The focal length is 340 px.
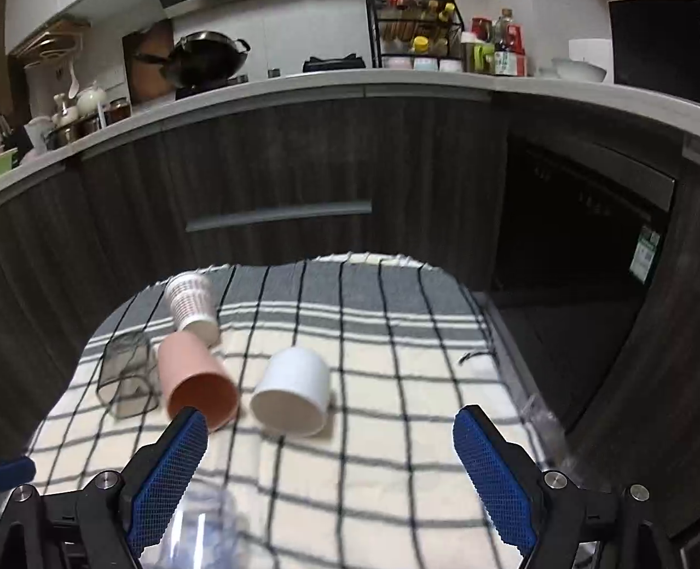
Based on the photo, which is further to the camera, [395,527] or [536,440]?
[536,440]

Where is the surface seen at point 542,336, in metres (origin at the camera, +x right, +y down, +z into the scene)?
(0.502, 0.123, 0.765)

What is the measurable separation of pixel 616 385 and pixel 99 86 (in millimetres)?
2171

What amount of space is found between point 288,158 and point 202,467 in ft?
2.769

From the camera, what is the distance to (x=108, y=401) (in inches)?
12.46

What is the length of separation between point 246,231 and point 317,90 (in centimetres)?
48.8

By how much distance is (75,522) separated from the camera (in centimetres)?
4.2

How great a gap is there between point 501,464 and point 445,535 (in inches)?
7.47

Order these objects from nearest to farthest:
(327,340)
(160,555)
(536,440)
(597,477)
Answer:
(160,555), (536,440), (327,340), (597,477)

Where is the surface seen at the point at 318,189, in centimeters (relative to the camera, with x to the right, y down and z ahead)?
(-9.1, -28.1, 96.6)

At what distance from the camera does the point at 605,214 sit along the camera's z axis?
48.0 cm

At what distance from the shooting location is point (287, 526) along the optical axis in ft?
0.693

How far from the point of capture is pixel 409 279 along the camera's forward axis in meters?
0.510

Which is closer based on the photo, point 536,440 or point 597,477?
point 536,440

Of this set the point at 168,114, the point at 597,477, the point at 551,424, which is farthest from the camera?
the point at 168,114

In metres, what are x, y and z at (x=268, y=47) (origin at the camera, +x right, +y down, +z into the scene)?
(-0.326, -1.037, 1.166)

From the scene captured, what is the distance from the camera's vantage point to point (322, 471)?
25.9 centimetres

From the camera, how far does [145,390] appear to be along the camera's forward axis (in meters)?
0.337

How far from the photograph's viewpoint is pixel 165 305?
495 mm

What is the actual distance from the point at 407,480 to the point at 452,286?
0.311 metres

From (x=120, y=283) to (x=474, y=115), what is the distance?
4.485ft

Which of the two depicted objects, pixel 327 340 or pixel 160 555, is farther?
pixel 327 340

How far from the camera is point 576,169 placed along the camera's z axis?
1.804 ft
